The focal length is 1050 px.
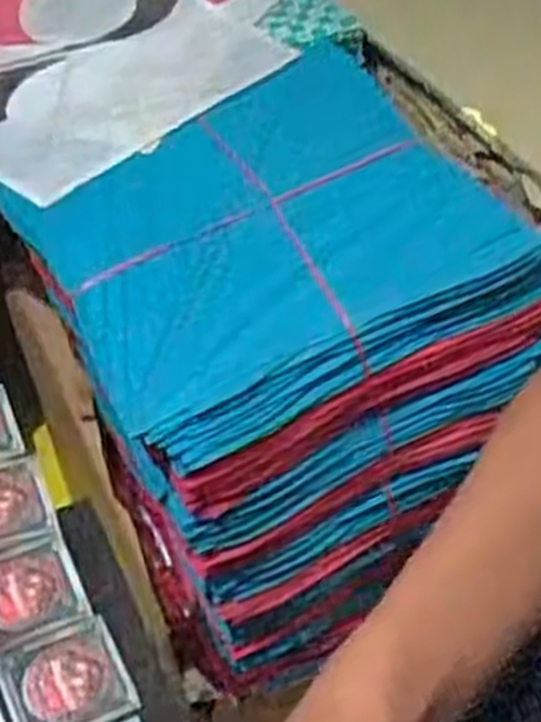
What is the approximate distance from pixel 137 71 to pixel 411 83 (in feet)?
1.020

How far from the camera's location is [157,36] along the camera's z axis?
105.5 cm

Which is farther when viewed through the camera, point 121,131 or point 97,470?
point 97,470

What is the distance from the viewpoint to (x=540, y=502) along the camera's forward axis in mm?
437

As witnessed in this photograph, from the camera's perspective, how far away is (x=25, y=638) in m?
0.582

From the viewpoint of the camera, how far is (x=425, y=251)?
0.869 meters

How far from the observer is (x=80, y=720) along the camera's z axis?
55.1 centimetres

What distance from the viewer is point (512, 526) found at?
0.429 metres

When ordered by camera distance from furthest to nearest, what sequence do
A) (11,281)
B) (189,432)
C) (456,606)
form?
(11,281) > (189,432) > (456,606)

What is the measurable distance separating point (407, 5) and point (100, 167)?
0.421 m

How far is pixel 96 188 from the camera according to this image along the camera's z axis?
0.947 m

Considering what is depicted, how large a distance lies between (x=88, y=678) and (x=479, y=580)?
0.811 feet

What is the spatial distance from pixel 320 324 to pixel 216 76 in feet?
1.034

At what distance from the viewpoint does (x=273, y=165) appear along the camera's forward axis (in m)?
1.023

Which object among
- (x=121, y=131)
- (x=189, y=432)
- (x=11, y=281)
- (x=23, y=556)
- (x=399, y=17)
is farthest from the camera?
(x=11, y=281)

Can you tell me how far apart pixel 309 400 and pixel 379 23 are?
500 millimetres

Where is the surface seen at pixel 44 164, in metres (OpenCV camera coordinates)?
(-0.198, -0.174, 0.943)

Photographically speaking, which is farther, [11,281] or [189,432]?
[11,281]

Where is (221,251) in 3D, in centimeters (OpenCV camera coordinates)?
(-3.9, -8.9, 85.5)

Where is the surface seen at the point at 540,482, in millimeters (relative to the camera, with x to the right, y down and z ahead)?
(116, 52, 444)

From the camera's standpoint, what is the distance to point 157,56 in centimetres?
103.1

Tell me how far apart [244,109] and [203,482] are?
39.3 centimetres

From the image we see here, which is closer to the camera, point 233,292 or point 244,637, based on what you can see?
point 233,292
